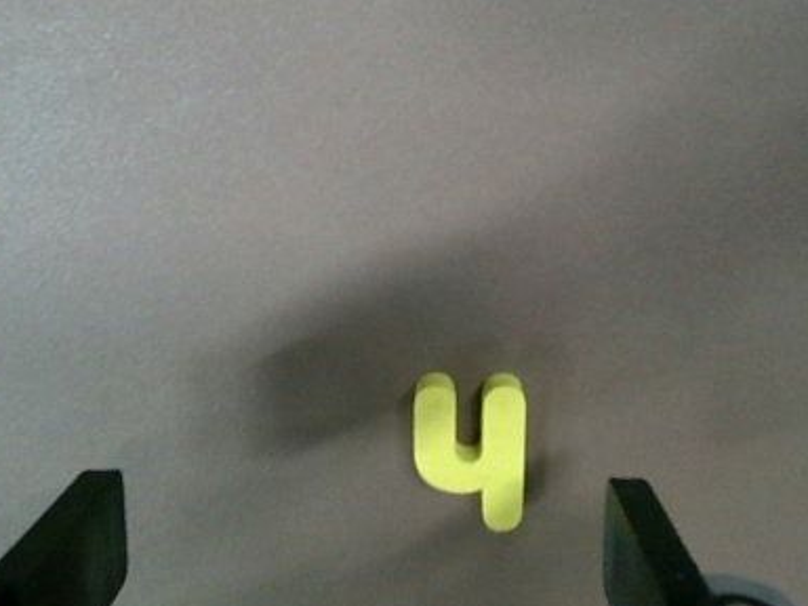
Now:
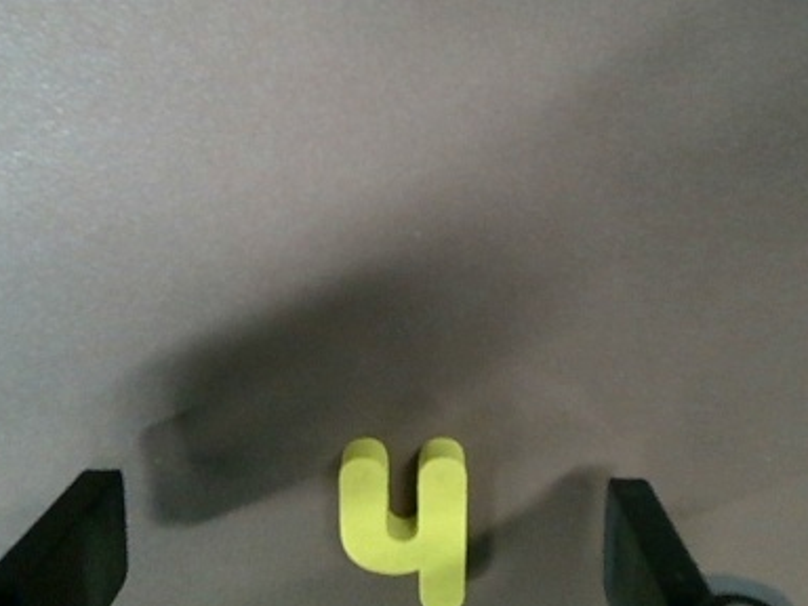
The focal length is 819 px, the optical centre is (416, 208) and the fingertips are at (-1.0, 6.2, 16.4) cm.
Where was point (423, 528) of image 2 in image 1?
[486, 451]
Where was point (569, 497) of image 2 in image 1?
[615, 430]
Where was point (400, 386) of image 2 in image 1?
[467, 329]
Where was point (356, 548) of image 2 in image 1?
[428, 468]
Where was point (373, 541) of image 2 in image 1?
[443, 463]
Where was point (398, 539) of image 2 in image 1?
[465, 461]
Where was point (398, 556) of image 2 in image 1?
[464, 476]
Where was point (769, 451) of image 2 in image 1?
[794, 389]
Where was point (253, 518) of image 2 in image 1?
[335, 445]
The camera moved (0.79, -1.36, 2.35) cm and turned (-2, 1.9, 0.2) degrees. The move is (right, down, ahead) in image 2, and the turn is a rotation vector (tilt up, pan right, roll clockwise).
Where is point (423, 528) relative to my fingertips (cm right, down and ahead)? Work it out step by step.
Same point in image 1: (486, 451)
Lens distortion: small
Without the rotation = (486, 451) rotated by (2, -1.9, -0.2) degrees = (459, 419)
Parallax in y = 419 − 528 = -109 px
Pixels from centre = 419 − 208 = 211 px
Depth = (focal length × move down − pixels from centre × move ahead) / parallax = (819 × (-1.36) − 211 × 2.35) / (-109) = (-1113.84 − 495.85) / (-109) = -1609.69 / (-109) = 14.8 cm
Right of the camera = (x − centre x) × depth / focal length = (423 − 416) × 14.8 / 819 = 0.1 cm
Down from the camera = (y − centre y) × depth / focal length = (528 − 208) × 14.8 / 819 = 5.8 cm
From the fingertips = (right, down, depth) − fingertips = (0.1, 5.8, 14.8) − (-1.0, 6.2, 16.4) = (1.1, -0.4, -1.6) cm
If I closed now, would that point be between the fingertips? yes
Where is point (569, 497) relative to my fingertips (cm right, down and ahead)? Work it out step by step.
Same point in image 1: (615, 430)
Lens distortion: small
Without the rotation = (615, 430) rotated by (2, -1.9, -0.2) degrees = (586, 397)
Parallax in y = 397 − 497 = -100 px
Pixels from centre = 397 − 208 = 189 px
Depth = (focal length × move down − pixels from centre × move ahead) / parallax = (819 × (-1.36) − 189 × 2.35) / (-100) = (-1113.84 − 444.15) / (-100) = -1557.99 / (-100) = 15.6 cm
Right of the camera = (x − centre x) × depth / focal length = (569 − 416) × 15.6 / 819 = 2.9 cm
Down from the camera = (y − centre y) × depth / focal length = (497 − 208) × 15.6 / 819 = 5.5 cm
From the fingertips = (right, down, depth) − fingertips = (2.9, 5.5, 15.6) − (-1.0, 6.2, 16.4) = (3.9, -0.7, -0.8) cm
If I closed now, would that point be between the fingertips? maybe
